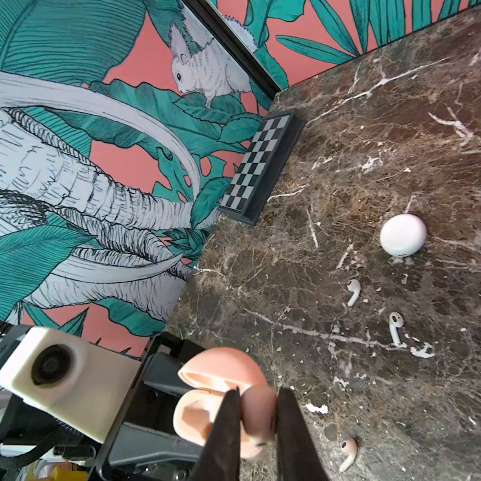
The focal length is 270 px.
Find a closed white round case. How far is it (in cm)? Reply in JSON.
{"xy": [404, 235], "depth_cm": 31.1}
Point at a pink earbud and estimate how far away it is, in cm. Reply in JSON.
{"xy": [259, 415], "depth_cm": 8.6}
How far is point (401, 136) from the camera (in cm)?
39.3
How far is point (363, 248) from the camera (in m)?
0.365
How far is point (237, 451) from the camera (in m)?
0.072
